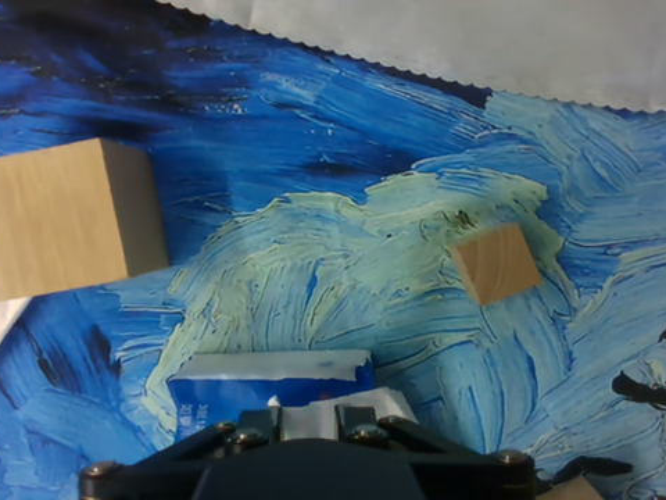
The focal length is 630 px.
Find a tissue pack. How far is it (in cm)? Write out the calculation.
Pixel: (265, 393)
Endpoints: (174, 399), (367, 351)
Size in the image = sqrt((367 - 174)^2 + (399 - 351)^2) = 199 px
Real size: about 9.4 cm
Distance = focal length * real size / size in the image = 630 * 9.4 / 199 = 29.8 cm
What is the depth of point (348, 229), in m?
0.316
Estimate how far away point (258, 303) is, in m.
0.320
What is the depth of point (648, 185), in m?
0.309
